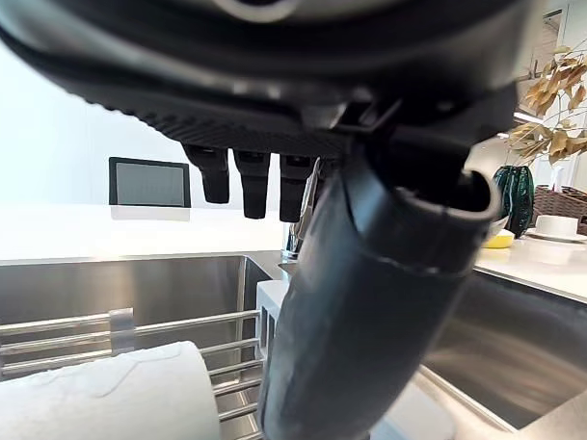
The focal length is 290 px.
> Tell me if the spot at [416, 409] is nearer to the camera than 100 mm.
No.
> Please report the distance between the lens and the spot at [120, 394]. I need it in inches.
5.8 in.
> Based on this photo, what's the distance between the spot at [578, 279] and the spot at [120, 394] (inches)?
24.4 in.
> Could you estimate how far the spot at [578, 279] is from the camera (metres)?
0.442 m.
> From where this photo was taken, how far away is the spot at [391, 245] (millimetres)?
55 mm.
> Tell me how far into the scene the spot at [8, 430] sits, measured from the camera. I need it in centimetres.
12.8 cm.
